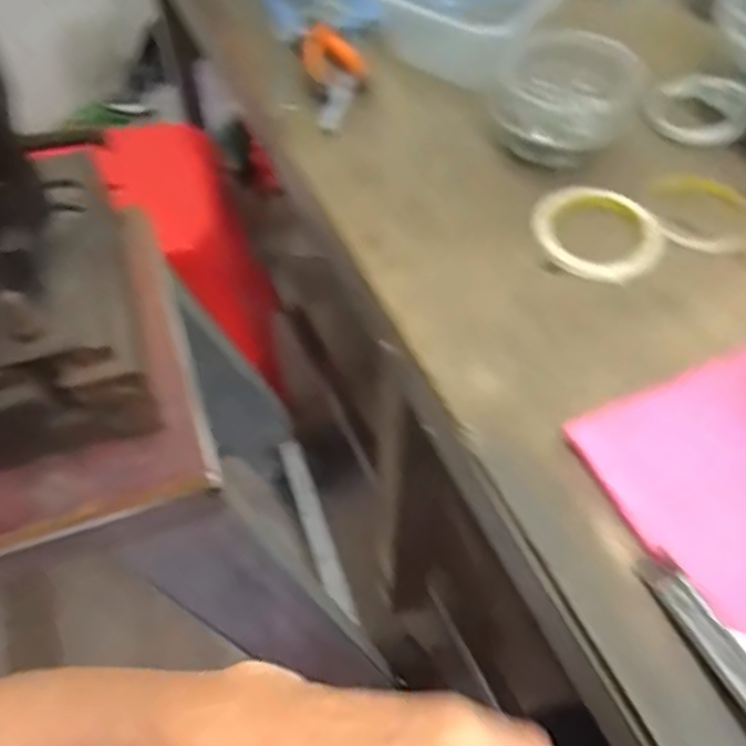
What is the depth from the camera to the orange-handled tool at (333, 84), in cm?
68.1
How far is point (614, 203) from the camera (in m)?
0.57
